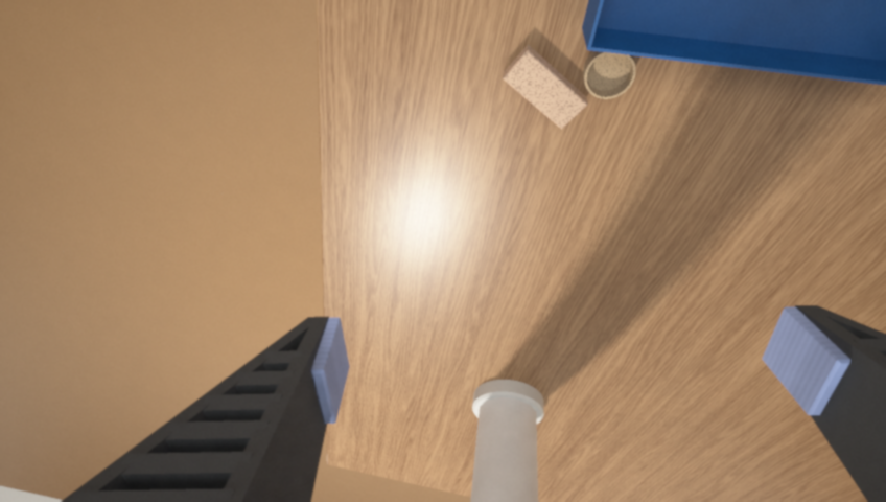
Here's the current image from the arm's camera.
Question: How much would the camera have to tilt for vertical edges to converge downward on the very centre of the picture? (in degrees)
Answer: 42°

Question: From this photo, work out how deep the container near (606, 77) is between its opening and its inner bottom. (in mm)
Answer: 10 millimeters

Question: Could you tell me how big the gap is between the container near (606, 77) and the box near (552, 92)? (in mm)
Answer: 7 millimeters

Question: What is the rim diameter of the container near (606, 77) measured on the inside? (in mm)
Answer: 29 millimeters

